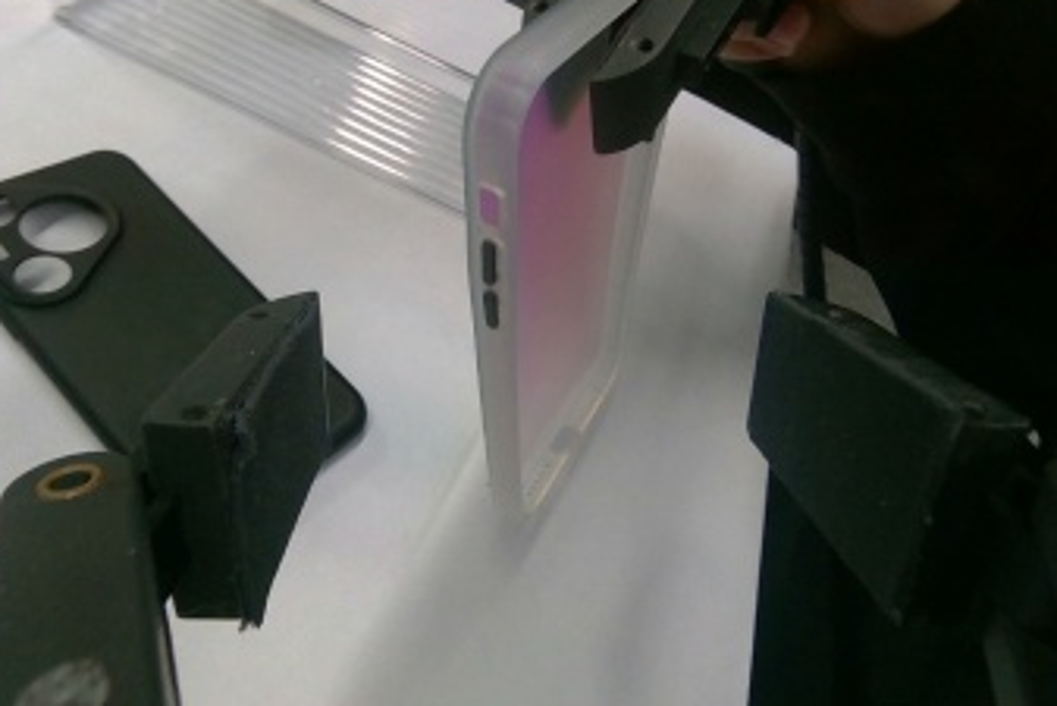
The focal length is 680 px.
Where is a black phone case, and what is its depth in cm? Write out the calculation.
Location: (117, 321)
Edges: (20, 341), (171, 204)
Size in the image = sqrt((171 - 20)^2 + (341 - 204)^2) = 204 px
True size ≈ 7.8 cm
Depth = focal length * true size / size in the image = 680 * 7.8 / 204 = 26.0 cm
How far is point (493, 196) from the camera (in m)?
0.115
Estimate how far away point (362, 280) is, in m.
0.297
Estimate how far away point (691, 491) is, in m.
0.287
